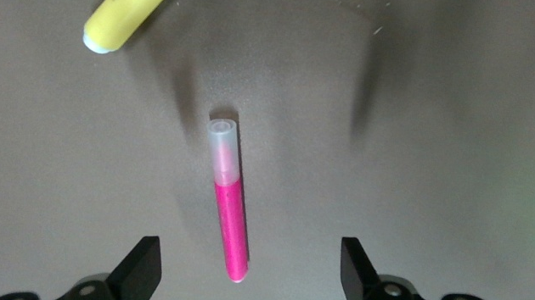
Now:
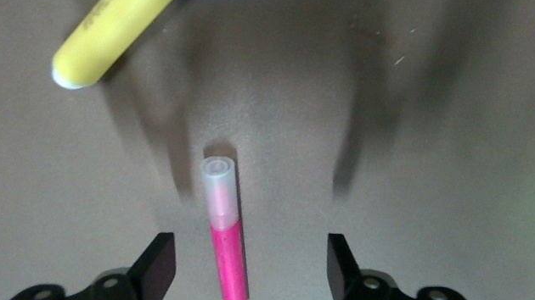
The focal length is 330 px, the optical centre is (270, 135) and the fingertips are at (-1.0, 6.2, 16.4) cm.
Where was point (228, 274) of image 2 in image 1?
[230, 230]
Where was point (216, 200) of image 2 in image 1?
[220, 156]
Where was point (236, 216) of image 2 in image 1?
[238, 173]
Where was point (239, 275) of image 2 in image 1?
[240, 233]
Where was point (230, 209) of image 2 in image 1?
[232, 166]
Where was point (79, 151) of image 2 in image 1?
[100, 113]
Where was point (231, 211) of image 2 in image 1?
[233, 168]
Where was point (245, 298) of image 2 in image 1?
[246, 257]
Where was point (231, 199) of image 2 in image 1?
[233, 156]
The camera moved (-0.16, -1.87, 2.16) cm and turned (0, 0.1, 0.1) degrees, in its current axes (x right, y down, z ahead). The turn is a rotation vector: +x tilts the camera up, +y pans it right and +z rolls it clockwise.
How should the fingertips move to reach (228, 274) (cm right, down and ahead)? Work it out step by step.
Same point in image 1: (230, 230)
Lens distortion: small
Corrected for the turn = (230, 230) rotated by (0, -0.1, -0.1) degrees = (230, 230)
Disparity in y = 230 - 274 = -44 px
Pixels from centre = 230 - 135 = 95 px
Depth = (focal length * move down - pixels from centre * move ahead) / disparity = (330 * (-1.87) - 95 * 2.16) / (-44) = (-617.1 - 205.2) / (-44) = -822.3 / (-44) = 18.7 cm
Right of the camera = (x - centre x) * depth / focal length = (228 - 270) * 18.7 / 330 = -2.4 cm
Down from the camera = (y - centre y) * depth / focal length = (274 - 135) * 18.7 / 330 = 7.9 cm
From the fingertips = (right, down, depth) - fingertips = (-2.4, 7.9, 18.7) - (-1.0, 6.2, 16.4) = (-1.4, 1.7, 2.3) cm
Would closing now pinch that exact spot? no
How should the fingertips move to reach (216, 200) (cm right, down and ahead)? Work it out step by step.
Same point in image 1: (220, 156)
Lens distortion: small
Corrected for the turn = (220, 156) rotated by (0, -0.1, -0.1) degrees = (219, 156)
Disparity in y = 156 - 200 = -44 px
Pixels from centre = 156 - 135 = 21 px
Depth = (focal length * move down - pixels from centre * move ahead) / disparity = (330 * (-1.87) - 21 * 2.16) / (-44) = (-617.1 - 45.36) / (-44) = -662.46 / (-44) = 15.1 cm
Right of the camera = (x - centre x) * depth / focal length = (216 - 270) * 15.1 / 330 = -2.5 cm
Down from the camera = (y - centre y) * depth / focal length = (200 - 135) * 15.1 / 330 = 3.0 cm
From the fingertips = (right, down, depth) - fingertips = (-2.5, 3.0, 15.1) - (-1.0, 6.2, 16.4) = (-1.5, -3.2, -1.3) cm
Would closing now pinch that exact spot? no
